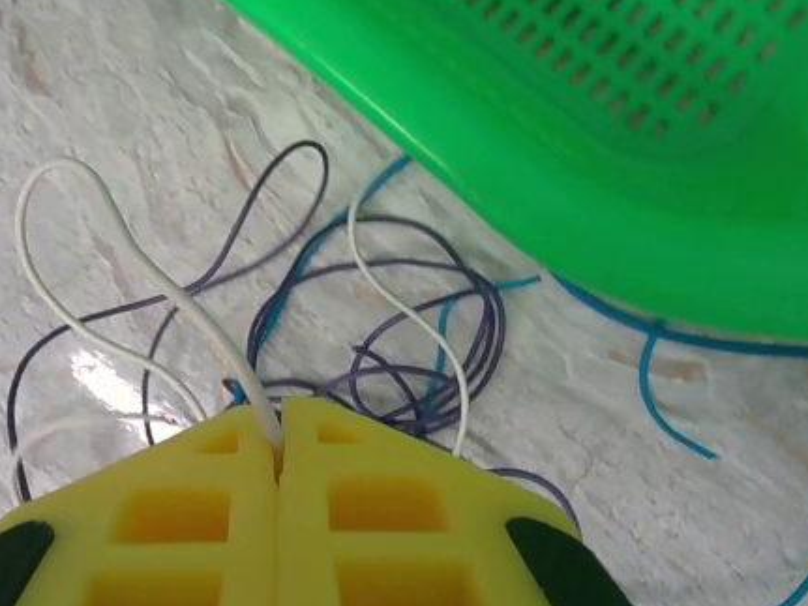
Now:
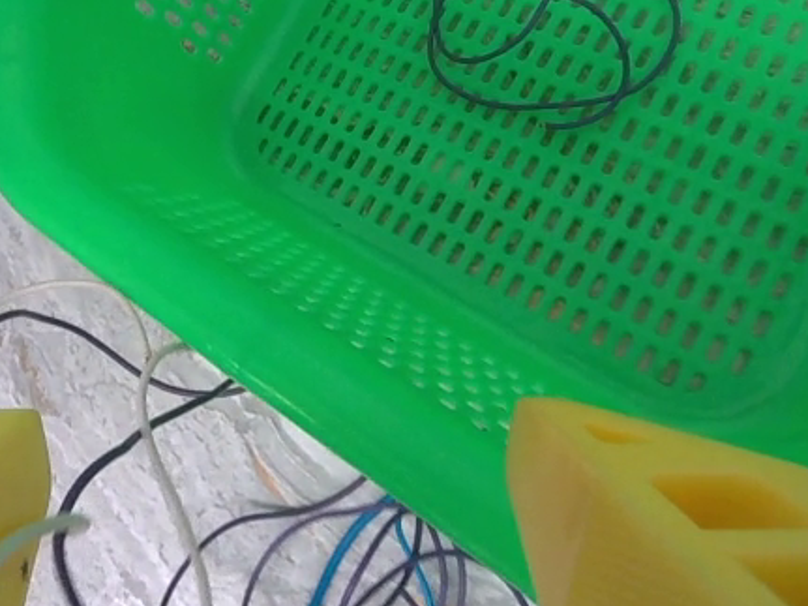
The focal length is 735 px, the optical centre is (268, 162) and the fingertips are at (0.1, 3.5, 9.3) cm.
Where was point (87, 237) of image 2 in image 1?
out of view
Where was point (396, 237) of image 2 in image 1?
out of view
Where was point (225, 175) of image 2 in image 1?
out of view
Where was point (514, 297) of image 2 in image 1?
[507, 32]
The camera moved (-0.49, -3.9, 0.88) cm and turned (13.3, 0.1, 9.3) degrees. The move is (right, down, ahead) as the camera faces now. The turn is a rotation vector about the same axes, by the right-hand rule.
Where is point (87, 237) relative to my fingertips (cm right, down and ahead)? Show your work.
Match in image 1: out of view, so can't triangulate
Estimated depth ≈ 16.8 cm
Right of the camera = (x - centre x) * depth / focal length = (87 - 268) * 16.8 / 735 = -4.1 cm
Down from the camera = (y - centre y) * depth / focal length = (237 - 162) * 16.8 / 735 = 1.7 cm
From the fingertips = (right, down, depth) - fingertips = (-4.1, 1.7, 16.8) - (0.1, 3.5, 9.3) = (-4.2, -1.8, 7.5) cm
Between the fingers? no
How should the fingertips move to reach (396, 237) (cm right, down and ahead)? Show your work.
Match in image 1: out of view, so can't triangulate
Estimated depth ≈ 23.7 cm
Right of the camera = (x - centre x) * depth / focal length = (396 - 268) * 23.7 / 735 = 4.1 cm
Down from the camera = (y - centre y) * depth / focal length = (237 - 162) * 23.7 / 735 = 2.4 cm
From the fingertips = (right, down, depth) - fingertips = (4.1, 2.4, 23.7) - (0.1, 3.5, 9.3) = (4.0, -1.1, 14.4) cm
Between the fingers? no
